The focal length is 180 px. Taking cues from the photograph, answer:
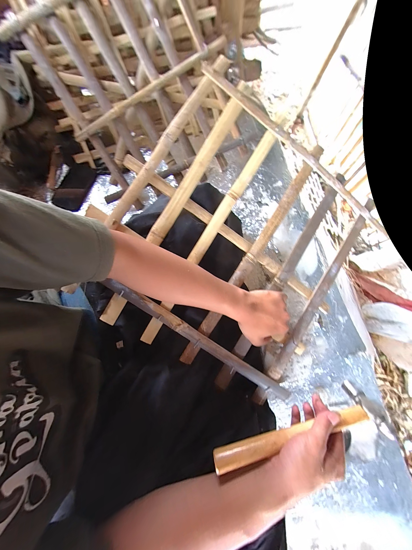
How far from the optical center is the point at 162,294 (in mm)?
302

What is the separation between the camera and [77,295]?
380mm

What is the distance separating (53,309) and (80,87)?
0.655 meters

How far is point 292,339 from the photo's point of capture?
0.384m

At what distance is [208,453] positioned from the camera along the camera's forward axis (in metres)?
0.286

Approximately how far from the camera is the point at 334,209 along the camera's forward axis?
1.185m

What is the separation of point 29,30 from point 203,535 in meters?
1.079

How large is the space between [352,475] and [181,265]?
0.629 metres

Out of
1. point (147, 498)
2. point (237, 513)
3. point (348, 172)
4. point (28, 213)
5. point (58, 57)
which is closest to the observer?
point (28, 213)

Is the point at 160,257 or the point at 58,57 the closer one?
the point at 160,257

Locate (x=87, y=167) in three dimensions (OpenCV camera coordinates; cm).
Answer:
(-40.1, -36.4, 60.8)

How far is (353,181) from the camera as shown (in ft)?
3.871

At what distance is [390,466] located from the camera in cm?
42.6

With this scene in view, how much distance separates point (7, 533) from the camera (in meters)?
0.166

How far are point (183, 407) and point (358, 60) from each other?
74.03 inches

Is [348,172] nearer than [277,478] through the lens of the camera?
No

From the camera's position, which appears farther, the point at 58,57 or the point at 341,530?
the point at 58,57

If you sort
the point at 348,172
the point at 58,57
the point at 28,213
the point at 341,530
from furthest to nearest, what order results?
the point at 348,172 → the point at 58,57 → the point at 341,530 → the point at 28,213

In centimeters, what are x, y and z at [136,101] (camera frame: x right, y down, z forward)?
(-20.2, -50.4, 52.3)

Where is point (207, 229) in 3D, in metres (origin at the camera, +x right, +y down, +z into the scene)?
(0.003, -0.089, 0.353)

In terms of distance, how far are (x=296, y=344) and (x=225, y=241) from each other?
0.265 metres

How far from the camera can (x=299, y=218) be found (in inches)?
21.99

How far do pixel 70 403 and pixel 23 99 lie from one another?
85.2 centimetres
